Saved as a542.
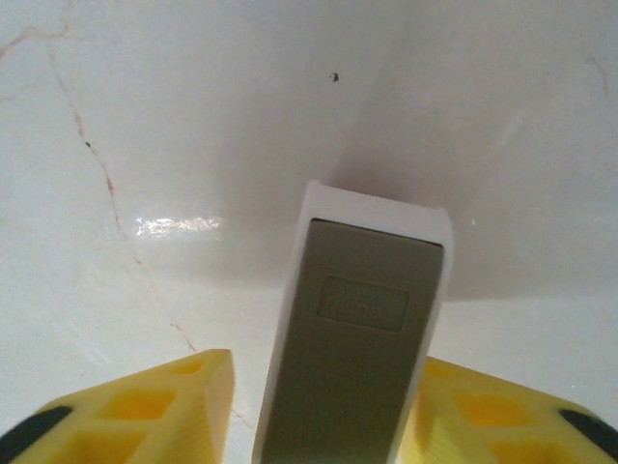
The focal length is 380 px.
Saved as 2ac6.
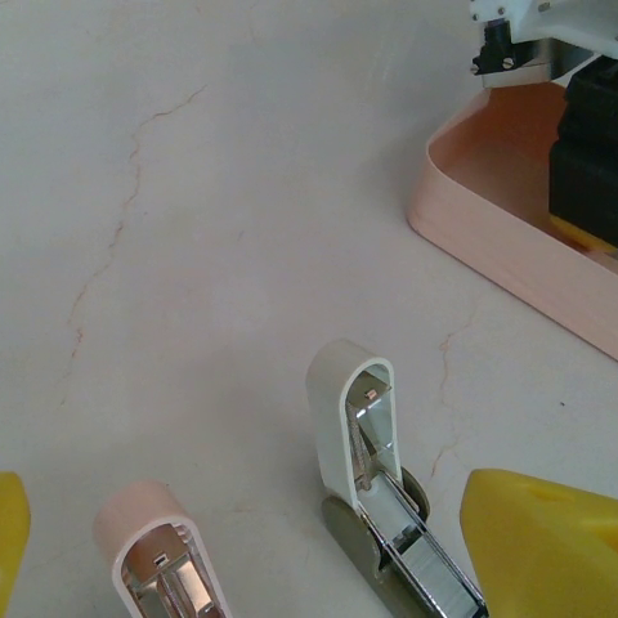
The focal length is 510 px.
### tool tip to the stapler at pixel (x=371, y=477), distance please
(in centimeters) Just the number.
9.3

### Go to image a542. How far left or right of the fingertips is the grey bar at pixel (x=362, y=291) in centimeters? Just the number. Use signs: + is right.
0.9

